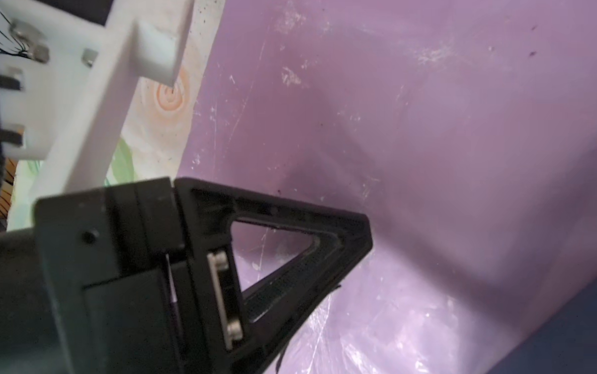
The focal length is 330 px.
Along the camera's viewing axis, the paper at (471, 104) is 0.14 metres out.
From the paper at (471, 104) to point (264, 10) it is 0.12 metres.
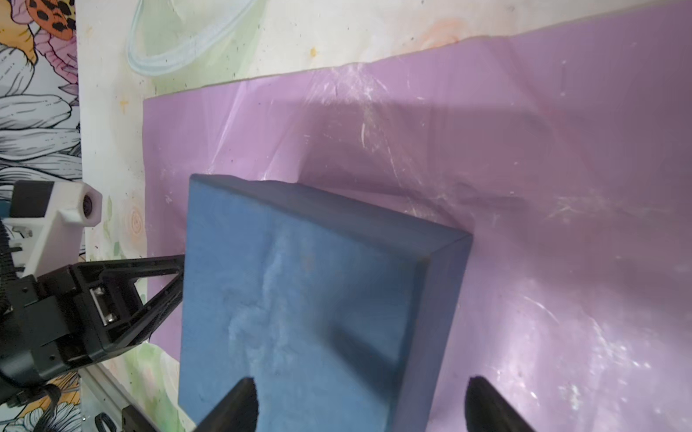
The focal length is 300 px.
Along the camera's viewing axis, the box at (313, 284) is 0.11 metres out.
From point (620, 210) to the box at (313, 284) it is 0.13 metres.
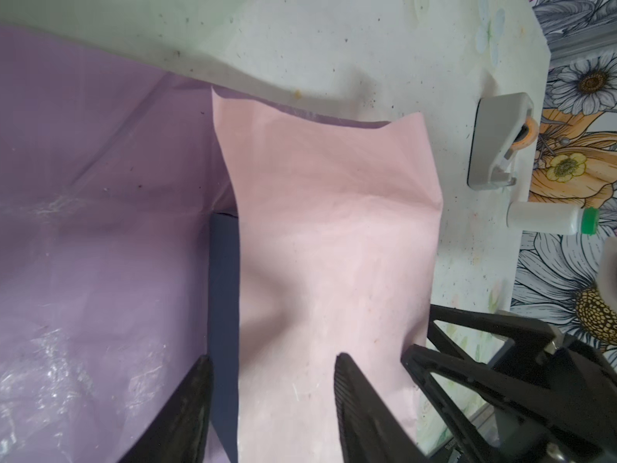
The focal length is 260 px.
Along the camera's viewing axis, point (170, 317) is 0.15 metres out.
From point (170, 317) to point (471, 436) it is 0.18 metres.
